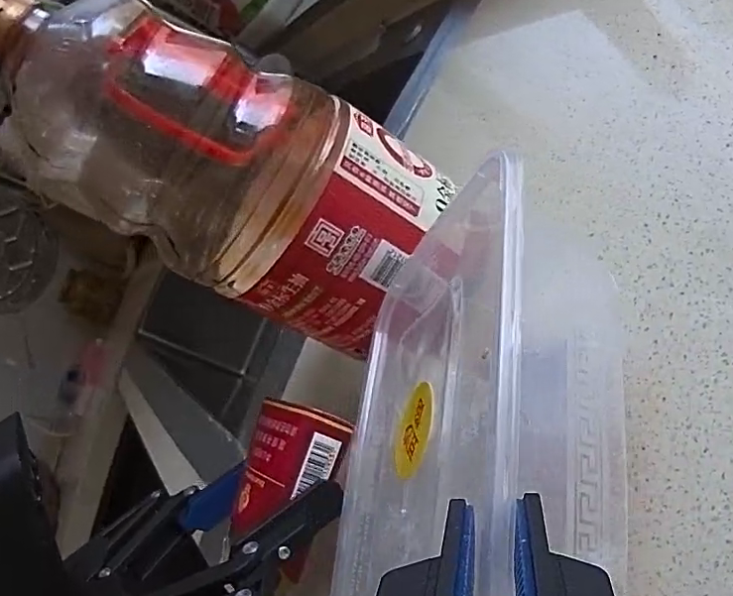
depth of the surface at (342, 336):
26.6 cm.
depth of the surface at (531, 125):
30.5 cm.
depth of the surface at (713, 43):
22.2 cm.
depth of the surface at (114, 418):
99.3 cm.
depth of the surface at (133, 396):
79.6 cm.
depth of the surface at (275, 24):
73.6 cm.
